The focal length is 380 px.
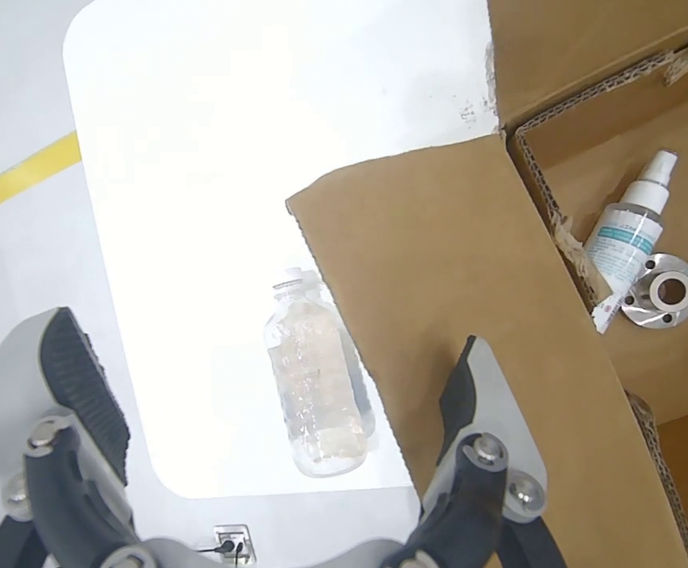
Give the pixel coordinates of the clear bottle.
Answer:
[318, 382]

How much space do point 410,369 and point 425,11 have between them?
31.5cm

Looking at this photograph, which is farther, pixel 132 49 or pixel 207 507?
pixel 207 507

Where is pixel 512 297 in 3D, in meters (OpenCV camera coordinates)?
(0.068, 0.006, 0.168)

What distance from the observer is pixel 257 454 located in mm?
364

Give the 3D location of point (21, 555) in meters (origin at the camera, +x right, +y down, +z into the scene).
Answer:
(-0.063, 0.053, 0.058)

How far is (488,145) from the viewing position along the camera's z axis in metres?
0.19

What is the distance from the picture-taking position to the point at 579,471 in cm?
15.9

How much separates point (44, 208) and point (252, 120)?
3.732 ft

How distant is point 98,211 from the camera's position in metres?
0.39

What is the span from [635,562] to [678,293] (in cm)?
21.7

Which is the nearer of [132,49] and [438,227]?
[438,227]

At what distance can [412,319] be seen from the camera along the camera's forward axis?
15.3cm

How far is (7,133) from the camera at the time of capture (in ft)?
3.69

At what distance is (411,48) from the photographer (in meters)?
0.34

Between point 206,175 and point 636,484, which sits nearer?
point 636,484

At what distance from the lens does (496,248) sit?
0.17 metres

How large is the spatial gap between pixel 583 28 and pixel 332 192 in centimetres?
11.7
